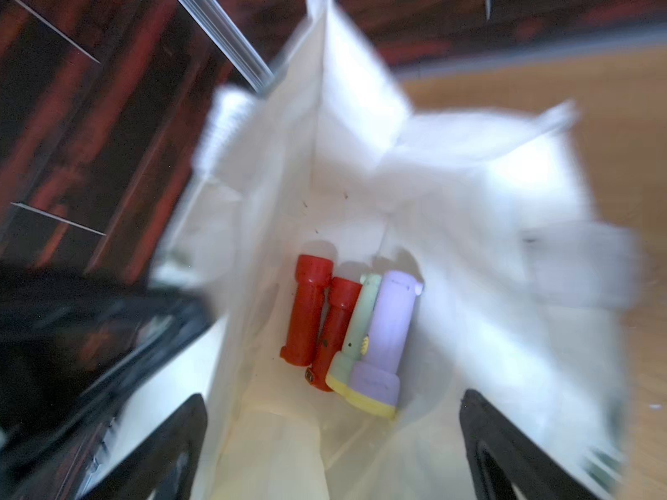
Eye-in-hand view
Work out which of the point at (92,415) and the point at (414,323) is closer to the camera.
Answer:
the point at (92,415)
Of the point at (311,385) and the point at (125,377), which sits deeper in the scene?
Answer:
the point at (311,385)
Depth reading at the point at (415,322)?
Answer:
28.2 cm
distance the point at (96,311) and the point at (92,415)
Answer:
3.4 cm
